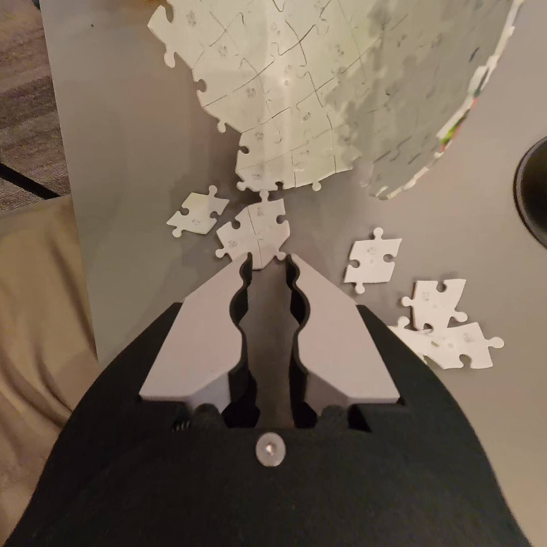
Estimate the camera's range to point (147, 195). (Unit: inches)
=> It's roughly 6.7 inches from the lens.
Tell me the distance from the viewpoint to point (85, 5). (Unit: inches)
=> Point (85, 5) sits about 8.2 inches away.
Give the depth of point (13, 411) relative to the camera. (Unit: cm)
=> It's roughly 15.2 centimeters from the lens.
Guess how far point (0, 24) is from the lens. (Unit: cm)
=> About 117.0 centimeters from the camera.
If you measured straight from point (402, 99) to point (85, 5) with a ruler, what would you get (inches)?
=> Best guess: 10.7 inches.
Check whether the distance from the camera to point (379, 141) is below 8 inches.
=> Yes
